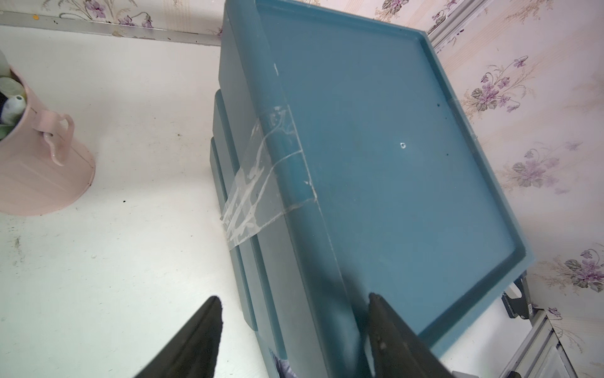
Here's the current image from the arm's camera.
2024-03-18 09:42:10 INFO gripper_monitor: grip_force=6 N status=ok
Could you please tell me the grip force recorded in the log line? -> The recorded grip force is 6 N.
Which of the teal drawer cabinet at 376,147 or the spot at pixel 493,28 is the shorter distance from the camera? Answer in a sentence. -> Weighing the teal drawer cabinet at 376,147 against the spot at pixel 493,28 for camera distance, the nearer is the teal drawer cabinet at 376,147.
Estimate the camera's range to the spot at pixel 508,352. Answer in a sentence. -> The spot at pixel 508,352 has a depth from the camera of 0.452 m.
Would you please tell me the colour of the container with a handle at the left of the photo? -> Pale pink
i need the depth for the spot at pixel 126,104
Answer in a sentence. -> From the viewpoint of this photo, the spot at pixel 126,104 is 0.292 m away.
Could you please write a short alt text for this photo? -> A blue-green plastic unit with clear tape on its edge stands on a white surface near a pink container and floral wallpaper.
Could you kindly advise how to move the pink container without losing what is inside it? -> Keep it upright and lift it gently
